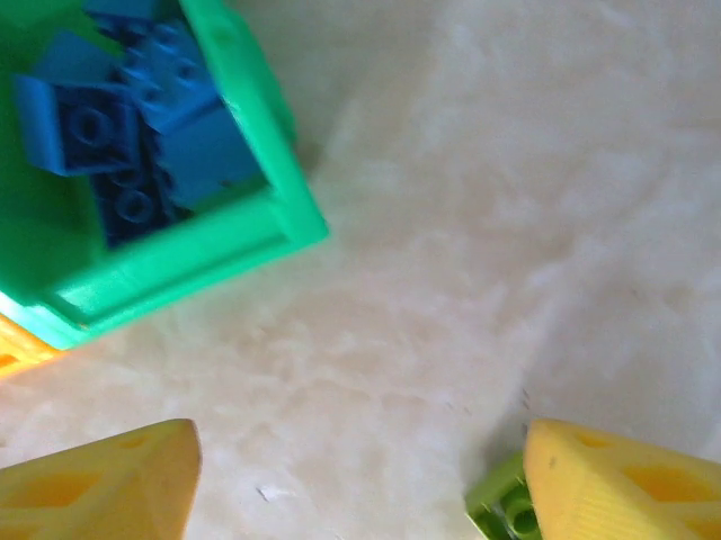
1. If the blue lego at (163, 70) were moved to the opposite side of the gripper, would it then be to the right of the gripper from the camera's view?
yes
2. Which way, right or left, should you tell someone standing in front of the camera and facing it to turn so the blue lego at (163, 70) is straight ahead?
right
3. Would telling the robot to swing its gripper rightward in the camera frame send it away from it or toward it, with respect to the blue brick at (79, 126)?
away from it
